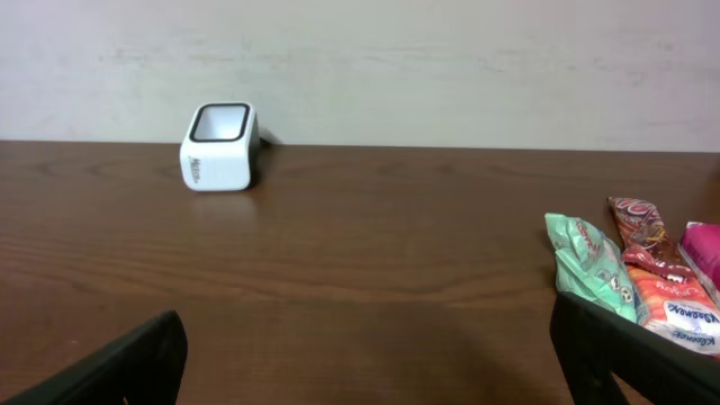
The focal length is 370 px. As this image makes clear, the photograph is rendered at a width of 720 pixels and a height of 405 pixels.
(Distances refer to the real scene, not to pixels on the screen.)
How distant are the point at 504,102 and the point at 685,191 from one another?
0.870 feet

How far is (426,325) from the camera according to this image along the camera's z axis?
299 millimetres

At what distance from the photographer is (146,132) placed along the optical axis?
0.61 metres

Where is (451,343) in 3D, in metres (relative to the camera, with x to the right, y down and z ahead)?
(0.074, 0.111, 0.284)

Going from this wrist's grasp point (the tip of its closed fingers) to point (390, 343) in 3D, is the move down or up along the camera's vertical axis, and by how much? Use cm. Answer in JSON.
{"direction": "down", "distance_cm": 7.6}

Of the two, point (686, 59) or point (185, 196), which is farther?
point (686, 59)

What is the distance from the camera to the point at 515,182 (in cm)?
50.4

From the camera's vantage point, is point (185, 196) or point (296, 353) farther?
point (185, 196)

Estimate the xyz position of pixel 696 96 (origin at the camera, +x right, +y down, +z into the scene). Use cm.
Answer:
(49.8, -15.3, 53.0)

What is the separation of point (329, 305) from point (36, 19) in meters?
0.61

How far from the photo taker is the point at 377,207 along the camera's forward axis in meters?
0.45

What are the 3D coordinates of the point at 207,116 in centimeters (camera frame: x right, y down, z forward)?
(-20.3, -11.5, 49.6)

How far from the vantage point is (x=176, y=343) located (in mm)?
91

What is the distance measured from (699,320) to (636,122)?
40.2cm

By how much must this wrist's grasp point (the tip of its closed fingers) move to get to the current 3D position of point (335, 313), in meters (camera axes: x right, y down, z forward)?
(-0.018, 0.060, 0.215)

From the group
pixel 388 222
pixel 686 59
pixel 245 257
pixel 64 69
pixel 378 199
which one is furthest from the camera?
pixel 64 69

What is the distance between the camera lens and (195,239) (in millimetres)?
397

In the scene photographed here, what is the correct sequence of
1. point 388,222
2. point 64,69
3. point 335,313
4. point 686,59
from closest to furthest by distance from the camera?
point 335,313
point 388,222
point 686,59
point 64,69

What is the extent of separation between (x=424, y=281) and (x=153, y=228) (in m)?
0.31

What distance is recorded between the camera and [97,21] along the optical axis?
52.9cm

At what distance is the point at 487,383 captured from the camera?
0.839ft

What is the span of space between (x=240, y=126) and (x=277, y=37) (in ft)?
0.48

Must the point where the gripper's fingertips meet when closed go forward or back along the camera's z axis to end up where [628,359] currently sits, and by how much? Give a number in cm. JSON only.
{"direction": "back", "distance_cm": 2.7}

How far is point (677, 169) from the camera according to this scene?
54.1cm

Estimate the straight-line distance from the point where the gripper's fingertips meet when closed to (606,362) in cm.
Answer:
5.6

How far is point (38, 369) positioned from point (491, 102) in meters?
0.59

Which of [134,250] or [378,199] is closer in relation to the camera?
[134,250]
